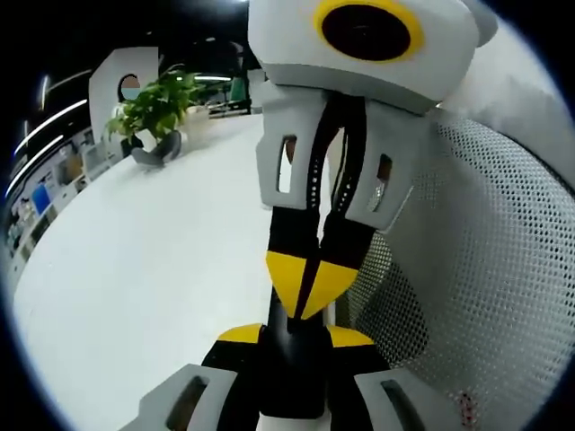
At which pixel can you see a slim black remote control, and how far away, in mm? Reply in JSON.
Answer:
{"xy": [292, 364], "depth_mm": 93}

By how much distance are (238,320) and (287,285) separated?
56 mm

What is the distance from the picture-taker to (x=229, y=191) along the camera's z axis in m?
0.282

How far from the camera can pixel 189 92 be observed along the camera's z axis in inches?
16.01

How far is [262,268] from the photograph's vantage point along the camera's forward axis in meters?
0.172

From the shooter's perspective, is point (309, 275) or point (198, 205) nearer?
point (309, 275)

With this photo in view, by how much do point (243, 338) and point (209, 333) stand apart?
57 millimetres

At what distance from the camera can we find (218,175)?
33.4 centimetres

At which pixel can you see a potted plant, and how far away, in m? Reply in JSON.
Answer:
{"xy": [160, 103], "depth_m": 0.352}

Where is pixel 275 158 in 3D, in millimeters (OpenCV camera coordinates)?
(-11, -36, 91)

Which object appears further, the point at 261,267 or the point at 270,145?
the point at 261,267

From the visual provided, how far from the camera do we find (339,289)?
0.112 m

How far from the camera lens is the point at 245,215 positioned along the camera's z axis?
0.769 feet

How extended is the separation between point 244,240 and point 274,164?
0.125m

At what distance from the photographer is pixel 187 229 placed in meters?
0.214

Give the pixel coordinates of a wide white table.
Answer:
(135,269)

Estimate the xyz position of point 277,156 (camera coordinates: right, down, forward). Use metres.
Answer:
(-0.010, -0.037, 0.090)

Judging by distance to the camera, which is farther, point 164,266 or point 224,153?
point 224,153

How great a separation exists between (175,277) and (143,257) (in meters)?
0.071

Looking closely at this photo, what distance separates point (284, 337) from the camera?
4.28 inches
